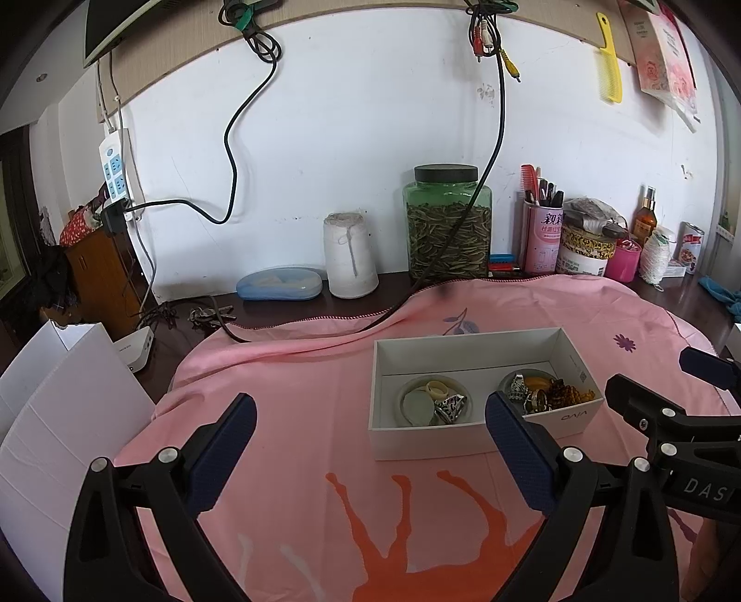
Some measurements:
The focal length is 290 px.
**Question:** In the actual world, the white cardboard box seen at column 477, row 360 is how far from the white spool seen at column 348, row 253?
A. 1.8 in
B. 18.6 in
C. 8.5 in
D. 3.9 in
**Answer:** C

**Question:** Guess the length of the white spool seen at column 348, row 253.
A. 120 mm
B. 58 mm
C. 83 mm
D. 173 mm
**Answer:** A

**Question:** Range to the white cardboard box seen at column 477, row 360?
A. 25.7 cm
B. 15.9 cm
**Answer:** A

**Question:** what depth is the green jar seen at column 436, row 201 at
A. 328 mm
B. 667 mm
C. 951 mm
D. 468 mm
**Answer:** A

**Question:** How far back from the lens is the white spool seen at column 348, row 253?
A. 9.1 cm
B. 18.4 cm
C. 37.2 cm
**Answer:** C

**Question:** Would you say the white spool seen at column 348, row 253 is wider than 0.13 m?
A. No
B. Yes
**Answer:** A

